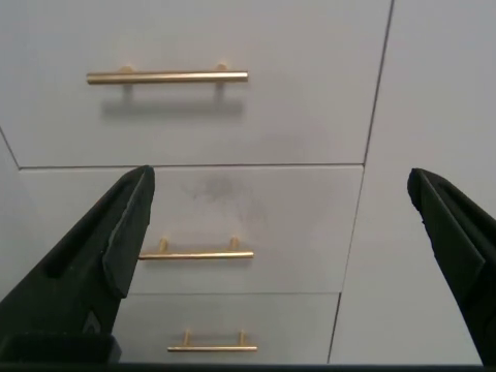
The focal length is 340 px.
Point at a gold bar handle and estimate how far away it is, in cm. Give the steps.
Position in the image: (126, 76)
Opposite edges: (87, 75), (247, 73)
Size in the image = sqrt((247 - 87)^2 + (75 - 73)^2) = 160 px
Physical size ≈ 14.2 cm
Depth = focal length * physical size / size in the image = 340 * 14.2 / 160 = 30.2 cm
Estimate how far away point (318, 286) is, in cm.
53.0
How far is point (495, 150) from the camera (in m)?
0.390
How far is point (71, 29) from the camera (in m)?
0.300
